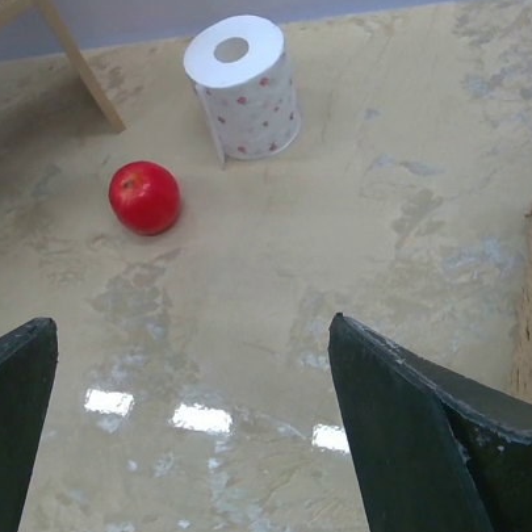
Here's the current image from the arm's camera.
Input: How far does the TCP still need to travel forward to reach the level of the red apple? [millimeters]
Output: 326 mm
Input: how far do I still have to push forward to be even with the bare white roll at (235, 63)
[millimeters]
Output: 408 mm
Input: What's the horizontal offset of the red apple from the tool tip in this view? [millimeters]
Output: left by 55 mm
Input: Which side of the fingers is the bare white roll at (235, 63) on, and how far over? [millimeters]
Output: right by 41 mm
